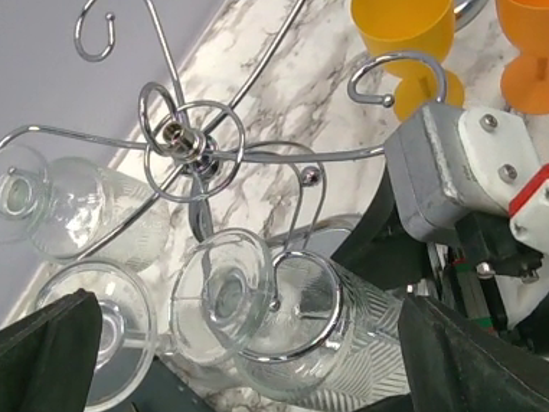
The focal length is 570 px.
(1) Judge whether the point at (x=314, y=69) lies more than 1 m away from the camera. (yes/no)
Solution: No.
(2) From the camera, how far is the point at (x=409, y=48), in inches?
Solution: Around 18.2 in.
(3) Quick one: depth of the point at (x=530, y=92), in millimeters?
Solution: Around 566 mm.
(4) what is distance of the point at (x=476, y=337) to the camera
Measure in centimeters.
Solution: Around 10.7 cm.
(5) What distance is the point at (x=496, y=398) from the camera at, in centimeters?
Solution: Around 8.6 cm.
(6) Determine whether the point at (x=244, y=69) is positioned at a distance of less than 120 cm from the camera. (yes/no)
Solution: Yes.
